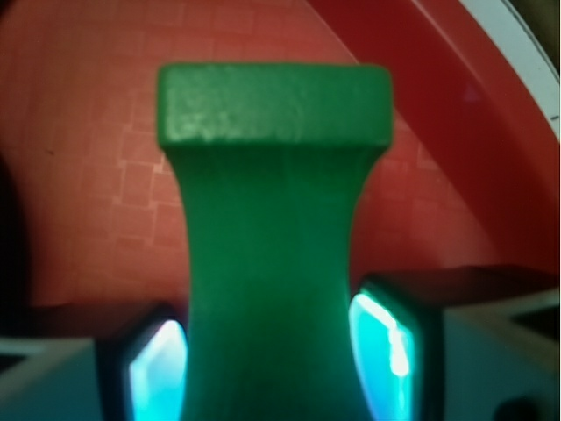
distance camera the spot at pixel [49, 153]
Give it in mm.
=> 74 mm
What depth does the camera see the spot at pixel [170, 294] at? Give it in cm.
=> 7.5 cm
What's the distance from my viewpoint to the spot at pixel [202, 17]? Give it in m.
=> 0.077 m
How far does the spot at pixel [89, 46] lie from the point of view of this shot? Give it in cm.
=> 7.6 cm
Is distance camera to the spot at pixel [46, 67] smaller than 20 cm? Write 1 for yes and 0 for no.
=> 1
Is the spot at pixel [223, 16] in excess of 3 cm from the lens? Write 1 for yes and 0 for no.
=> 1
